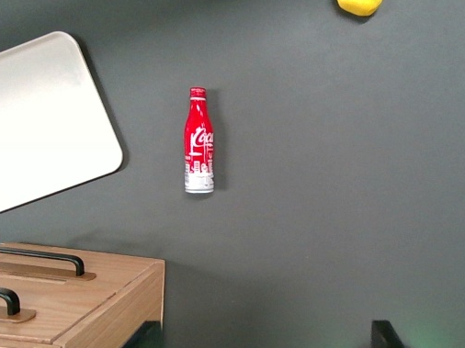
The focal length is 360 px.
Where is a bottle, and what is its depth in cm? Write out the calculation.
Location: (199, 140)
Endpoints: (198, 87), (198, 193)
Apparent span = 193 - 87 = 106 px
Physical span ≈ 18.2 cm
Depth = focal length · physical span / apparent span = 360 · 18.2 / 106 = 61.8 cm
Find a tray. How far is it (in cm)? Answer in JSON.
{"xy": [42, 113], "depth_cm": 66.2}
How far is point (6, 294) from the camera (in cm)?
43.8
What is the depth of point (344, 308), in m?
0.690
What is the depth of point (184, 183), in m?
0.662
